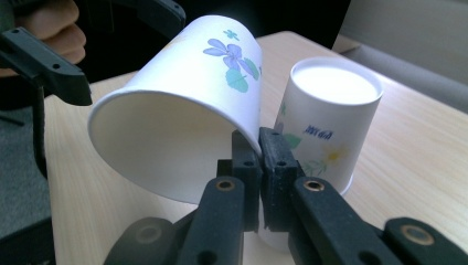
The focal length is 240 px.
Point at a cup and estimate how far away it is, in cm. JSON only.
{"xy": [333, 91], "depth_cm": 13.5}
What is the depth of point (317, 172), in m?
0.16
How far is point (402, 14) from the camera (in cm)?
131.8
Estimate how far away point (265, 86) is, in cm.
46.0
